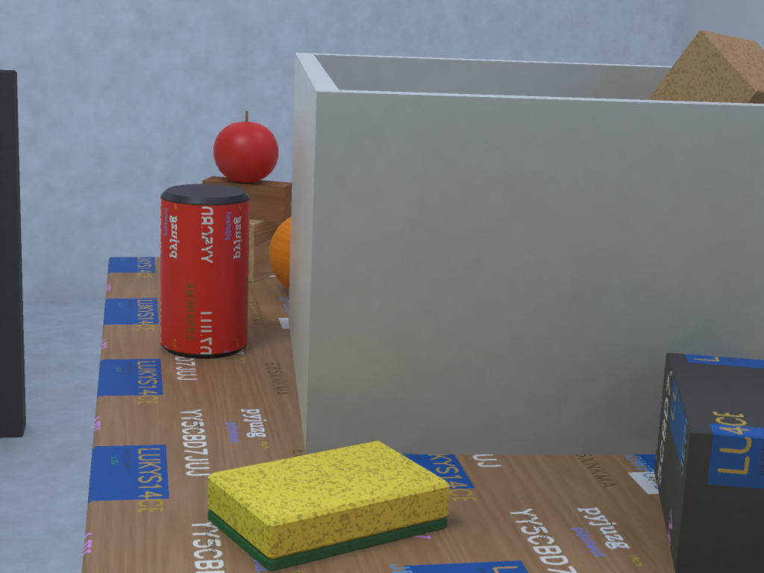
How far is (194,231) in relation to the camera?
0.94m

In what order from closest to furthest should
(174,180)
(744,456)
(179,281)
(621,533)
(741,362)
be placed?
1. (744,456)
2. (621,533)
3. (741,362)
4. (179,281)
5. (174,180)

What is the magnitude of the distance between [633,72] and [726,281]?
0.999 ft

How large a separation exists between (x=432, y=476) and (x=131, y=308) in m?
0.47

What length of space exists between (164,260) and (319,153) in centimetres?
25.3

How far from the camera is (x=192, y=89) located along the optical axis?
3.65m

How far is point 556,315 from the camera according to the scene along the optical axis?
784mm

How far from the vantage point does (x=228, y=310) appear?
3.146 ft

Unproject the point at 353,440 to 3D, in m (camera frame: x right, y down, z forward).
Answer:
(-0.018, 0.094, 0.790)

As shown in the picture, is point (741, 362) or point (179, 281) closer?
point (741, 362)

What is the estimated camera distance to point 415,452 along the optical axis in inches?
31.35

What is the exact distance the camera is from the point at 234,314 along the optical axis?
96.4 cm

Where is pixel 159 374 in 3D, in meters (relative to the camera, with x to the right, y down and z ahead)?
(-0.159, 0.063, 0.925)

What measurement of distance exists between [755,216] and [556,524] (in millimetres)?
229

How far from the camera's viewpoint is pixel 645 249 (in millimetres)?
779

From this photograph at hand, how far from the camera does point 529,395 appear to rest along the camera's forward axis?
0.80 meters

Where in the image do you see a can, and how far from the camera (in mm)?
[204,270], 944 mm

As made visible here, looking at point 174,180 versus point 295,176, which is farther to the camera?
point 174,180
